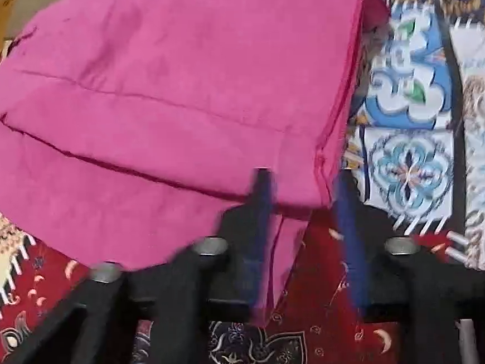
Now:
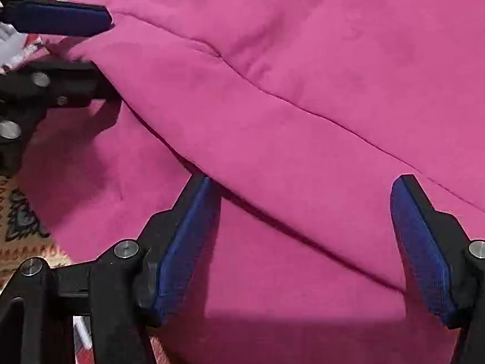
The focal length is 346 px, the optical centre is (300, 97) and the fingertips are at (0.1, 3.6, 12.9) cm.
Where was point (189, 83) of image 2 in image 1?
[56, 106]
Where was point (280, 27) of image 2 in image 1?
[112, 49]
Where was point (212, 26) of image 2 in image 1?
[68, 64]
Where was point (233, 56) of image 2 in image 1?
[82, 78]
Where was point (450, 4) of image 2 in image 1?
out of view
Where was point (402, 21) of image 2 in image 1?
[200, 13]
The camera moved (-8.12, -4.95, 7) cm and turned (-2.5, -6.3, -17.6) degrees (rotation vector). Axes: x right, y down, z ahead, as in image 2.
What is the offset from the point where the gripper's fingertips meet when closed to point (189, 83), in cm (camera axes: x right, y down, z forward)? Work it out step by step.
Same point in image 1: (56, 106)
Lens distortion: too large to triangulate
Depth ≈ 13.1 cm
Right of the camera ≈ -4.4 cm
Down from the camera ≈ -0.6 cm
From the fingertips = (right, down, depth) - fingertips = (-4.4, -0.6, 13.1) - (0.1, 3.6, 12.9) = (-4.5, -4.2, 0.2) cm
Between the fingers? no
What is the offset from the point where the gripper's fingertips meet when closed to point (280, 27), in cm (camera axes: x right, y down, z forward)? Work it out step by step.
Same point in image 1: (112, 49)
Lens distortion: too large to triangulate
Depth ≈ 15.8 cm
Right of the camera = (x - centre x) * depth / focal length = (280 - 300) * 15.8 / 346 = -0.9 cm
Down from the camera = (y - centre y) * depth / focal length = (27 - 97) * 15.8 / 346 = -3.2 cm
From the fingertips = (right, down, depth) - fingertips = (-0.9, -3.2, 15.8) - (0.1, 3.6, 12.9) = (-1.0, -6.8, 2.9) cm
Between the fingers? no
